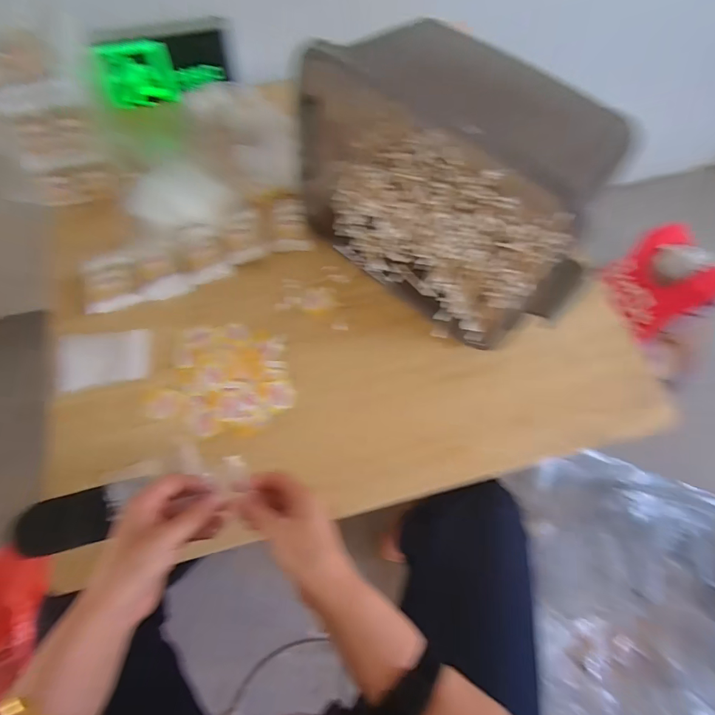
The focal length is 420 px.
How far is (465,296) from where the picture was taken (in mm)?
579

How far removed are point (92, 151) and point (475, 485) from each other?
71.4 centimetres

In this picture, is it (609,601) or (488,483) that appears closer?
(488,483)

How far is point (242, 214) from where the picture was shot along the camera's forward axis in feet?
2.022

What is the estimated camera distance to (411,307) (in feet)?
1.905

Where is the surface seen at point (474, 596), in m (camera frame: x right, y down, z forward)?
(0.133, 0.274, 0.473)

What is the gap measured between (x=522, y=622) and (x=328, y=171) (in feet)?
1.982

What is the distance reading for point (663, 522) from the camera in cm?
85.0

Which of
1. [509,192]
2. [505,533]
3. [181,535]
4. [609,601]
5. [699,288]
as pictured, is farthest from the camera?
[699,288]

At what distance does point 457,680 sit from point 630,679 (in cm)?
68.6

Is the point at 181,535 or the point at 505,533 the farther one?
the point at 505,533

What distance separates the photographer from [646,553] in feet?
2.591

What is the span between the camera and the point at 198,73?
28.99 inches

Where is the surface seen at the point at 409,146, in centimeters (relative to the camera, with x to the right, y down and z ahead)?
(7.0, -29.3, 59.8)

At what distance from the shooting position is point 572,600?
78.9 centimetres

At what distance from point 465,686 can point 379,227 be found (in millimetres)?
527

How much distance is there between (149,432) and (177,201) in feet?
1.089

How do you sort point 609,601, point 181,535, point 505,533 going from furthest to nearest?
point 609,601
point 505,533
point 181,535

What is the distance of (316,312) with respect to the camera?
57.8 cm

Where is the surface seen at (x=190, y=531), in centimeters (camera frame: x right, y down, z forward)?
(-14.9, 15.5, 36.0)

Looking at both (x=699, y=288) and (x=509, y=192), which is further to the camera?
(x=699, y=288)

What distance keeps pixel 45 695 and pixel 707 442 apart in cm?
166.7

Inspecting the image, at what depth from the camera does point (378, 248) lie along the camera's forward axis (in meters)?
0.607
